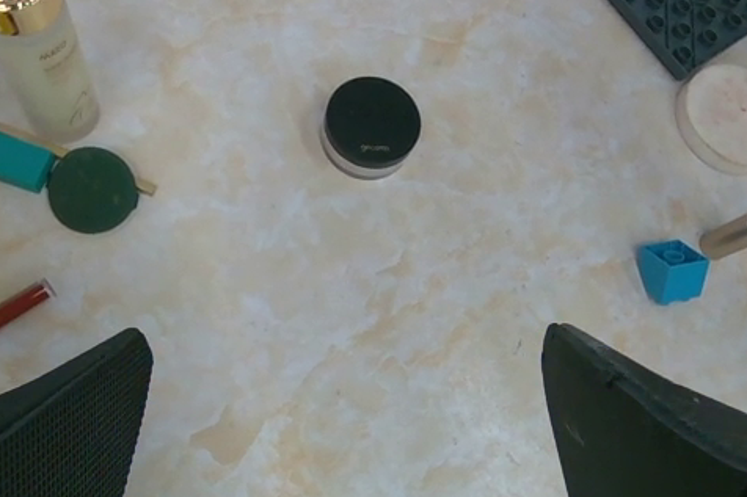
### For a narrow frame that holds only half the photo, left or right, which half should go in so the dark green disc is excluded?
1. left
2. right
2. right

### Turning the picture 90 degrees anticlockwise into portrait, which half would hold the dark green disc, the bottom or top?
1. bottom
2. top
1. bottom

